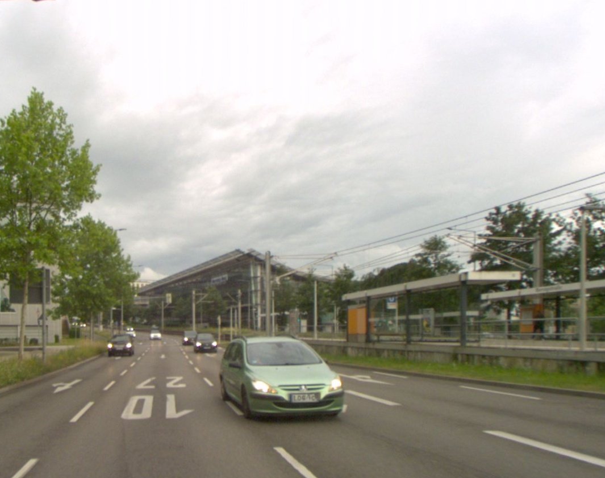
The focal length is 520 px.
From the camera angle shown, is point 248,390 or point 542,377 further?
point 542,377

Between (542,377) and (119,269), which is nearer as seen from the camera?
(542,377)

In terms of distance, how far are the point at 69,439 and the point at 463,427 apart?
21.9ft

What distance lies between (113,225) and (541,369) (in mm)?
34120

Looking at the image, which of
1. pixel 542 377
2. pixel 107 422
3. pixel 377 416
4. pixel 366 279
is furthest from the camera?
pixel 366 279

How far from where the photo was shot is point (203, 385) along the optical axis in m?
16.2

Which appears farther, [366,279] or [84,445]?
[366,279]

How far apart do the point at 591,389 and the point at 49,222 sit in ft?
60.1

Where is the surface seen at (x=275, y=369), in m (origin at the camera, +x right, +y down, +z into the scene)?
(-0.60, 2.61, 10.47)

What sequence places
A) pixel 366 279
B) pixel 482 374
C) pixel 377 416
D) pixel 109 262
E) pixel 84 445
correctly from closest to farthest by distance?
pixel 84 445 → pixel 377 416 → pixel 482 374 → pixel 109 262 → pixel 366 279

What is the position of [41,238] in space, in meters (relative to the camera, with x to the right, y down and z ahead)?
(-10.34, -0.25, 19.08)

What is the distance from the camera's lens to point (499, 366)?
19.2m

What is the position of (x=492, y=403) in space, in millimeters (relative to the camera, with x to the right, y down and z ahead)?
(3974, 3730, 12665)

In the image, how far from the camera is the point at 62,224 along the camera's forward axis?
21.4 meters

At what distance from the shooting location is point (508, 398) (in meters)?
13.6

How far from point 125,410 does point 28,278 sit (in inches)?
383

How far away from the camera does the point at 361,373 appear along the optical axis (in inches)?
836

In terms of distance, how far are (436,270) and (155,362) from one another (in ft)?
136

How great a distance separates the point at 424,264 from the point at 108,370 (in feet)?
156

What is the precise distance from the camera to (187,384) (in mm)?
16674

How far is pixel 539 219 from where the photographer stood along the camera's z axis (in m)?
53.7

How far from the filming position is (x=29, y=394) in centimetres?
1356

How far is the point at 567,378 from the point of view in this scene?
1660 centimetres
